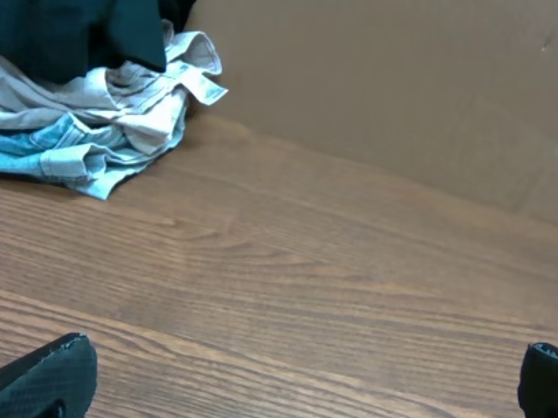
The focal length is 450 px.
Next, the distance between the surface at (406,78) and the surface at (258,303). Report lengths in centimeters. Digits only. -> 36
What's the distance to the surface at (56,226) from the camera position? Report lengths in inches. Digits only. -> 14
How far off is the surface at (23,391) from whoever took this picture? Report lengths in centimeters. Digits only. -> 8
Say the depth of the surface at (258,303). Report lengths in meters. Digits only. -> 0.34
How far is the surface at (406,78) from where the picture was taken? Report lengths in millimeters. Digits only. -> 547
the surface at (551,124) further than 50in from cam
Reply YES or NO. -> NO
